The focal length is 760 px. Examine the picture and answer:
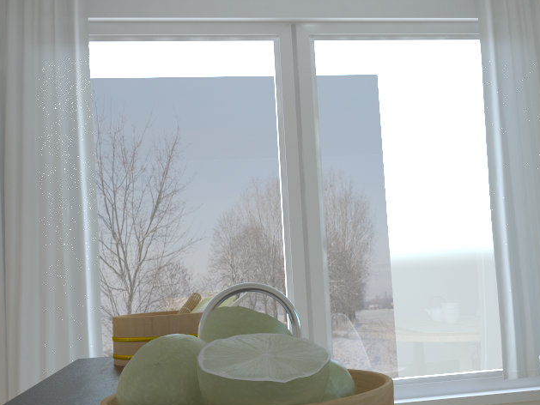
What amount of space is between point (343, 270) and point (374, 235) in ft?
0.78

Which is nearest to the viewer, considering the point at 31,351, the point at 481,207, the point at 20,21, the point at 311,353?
the point at 311,353

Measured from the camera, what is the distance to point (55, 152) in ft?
11.6

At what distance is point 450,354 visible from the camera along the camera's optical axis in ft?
12.4

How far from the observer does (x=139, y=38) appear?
12.5 feet

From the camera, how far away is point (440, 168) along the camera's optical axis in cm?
388

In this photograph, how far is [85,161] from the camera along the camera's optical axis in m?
3.60

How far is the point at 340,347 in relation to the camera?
3.74m

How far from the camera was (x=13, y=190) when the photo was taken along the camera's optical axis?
138 inches

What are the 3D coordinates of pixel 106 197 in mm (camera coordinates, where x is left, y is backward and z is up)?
(780, -3720, 23)

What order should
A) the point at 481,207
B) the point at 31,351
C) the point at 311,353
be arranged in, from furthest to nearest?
the point at 481,207 → the point at 31,351 → the point at 311,353

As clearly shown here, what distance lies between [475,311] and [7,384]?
2233 mm

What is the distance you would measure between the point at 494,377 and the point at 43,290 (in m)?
2.20

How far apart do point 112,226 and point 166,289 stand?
0.40 metres

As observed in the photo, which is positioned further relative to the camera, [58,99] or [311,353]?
[58,99]

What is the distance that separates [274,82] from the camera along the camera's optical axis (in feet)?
12.6

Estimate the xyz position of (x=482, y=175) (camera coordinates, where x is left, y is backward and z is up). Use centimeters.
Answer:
(-111, -390, 14)

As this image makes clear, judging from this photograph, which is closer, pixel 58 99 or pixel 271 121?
pixel 58 99

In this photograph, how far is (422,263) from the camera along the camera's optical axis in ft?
12.5

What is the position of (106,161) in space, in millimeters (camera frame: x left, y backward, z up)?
(780, -3736, 197)

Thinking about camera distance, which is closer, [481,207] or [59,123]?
[59,123]

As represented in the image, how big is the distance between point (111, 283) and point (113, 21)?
1.27 metres

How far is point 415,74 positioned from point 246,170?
1.02 m
